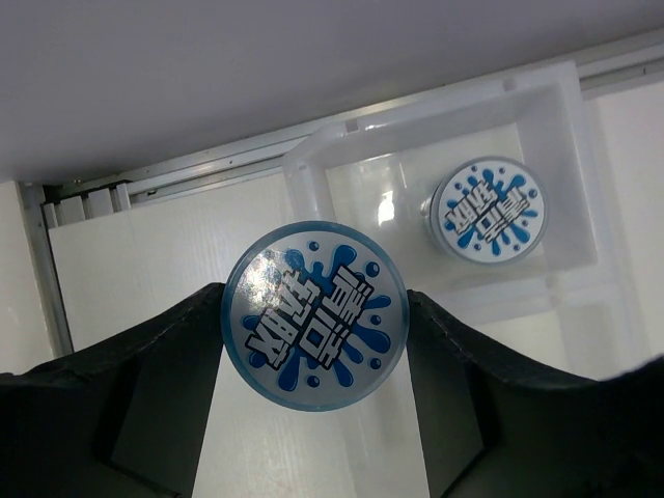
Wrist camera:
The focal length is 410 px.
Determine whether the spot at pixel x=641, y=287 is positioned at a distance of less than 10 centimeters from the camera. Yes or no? No
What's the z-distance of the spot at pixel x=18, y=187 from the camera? Around 35.2 centimeters
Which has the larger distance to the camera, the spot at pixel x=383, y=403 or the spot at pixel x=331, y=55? The spot at pixel x=383, y=403
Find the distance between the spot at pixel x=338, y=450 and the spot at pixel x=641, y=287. Around 25.6 centimeters
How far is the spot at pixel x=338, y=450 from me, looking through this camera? Around 32.4 centimeters
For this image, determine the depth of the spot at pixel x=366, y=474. Around 27.6 centimeters
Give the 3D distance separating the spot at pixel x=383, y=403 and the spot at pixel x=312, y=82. Around 24.2 centimeters
